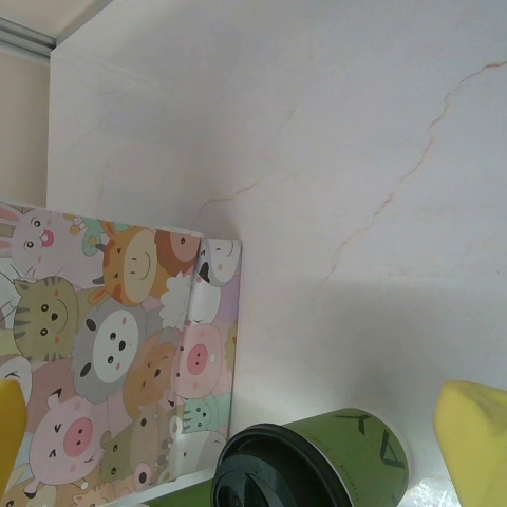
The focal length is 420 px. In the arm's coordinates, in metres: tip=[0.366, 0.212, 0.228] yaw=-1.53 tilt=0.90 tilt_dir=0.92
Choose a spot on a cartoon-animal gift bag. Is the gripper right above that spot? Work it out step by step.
Cartoon-animal gift bag: pixel (89, 338)
Going straight down, the gripper lands at: (480, 325)
Error right in the picture ≈ -0.186 m
Error up in the picture ≈ -0.012 m
Picture right, in the arm's axes = (cos(yaw), sin(yaw)) = (cos(-1.53), sin(-1.53)) = (0.041, -0.999)
Picture up, in the arm's axes = (-sin(yaw), cos(yaw)) = (0.999, 0.041)
Move = error right · picture right + error up · picture up = -0.186 · (0.041, -0.999) + (-0.012) · (0.999, 0.041) = (-0.020, 0.185) m
Goal = tip + move = (0.366, 0.212) + (-0.020, 0.185) = (0.346, 0.397) m
Length of the move = √((-0.020)² + 0.185²) = 0.186 m
Lined up (within 0.02 m)? 0.186 ≥ 0.02, so no
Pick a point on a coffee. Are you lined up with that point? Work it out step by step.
Coffee: pixel (316, 465)
Going straight down, the gripper lands at: (480, 325)
Error right in the picture ≈ -0.048 m
Error up in the picture ≈ -0.063 m
Picture right, in the arm's axes = (cos(yaw), sin(yaw)) = (cos(-1.53), sin(-1.53)) = (0.041, -0.999)
Picture up, in the arm's axes = (-sin(yaw), cos(yaw)) = (0.999, 0.041)
Move = error right · picture right + error up · picture up = -0.048 · (0.041, -0.999) + (-0.063) · (0.999, 0.041) = (-0.065, 0.045) m
Goal = tip + move = (0.366, 0.212) + (-0.065, 0.045) = (0.301, 0.257) m
Length of the move = √((-0.065)² + 0.045²) = 0.079 m
Lined up (within 0.02 m)? 0.079 ≥ 0.02, so no
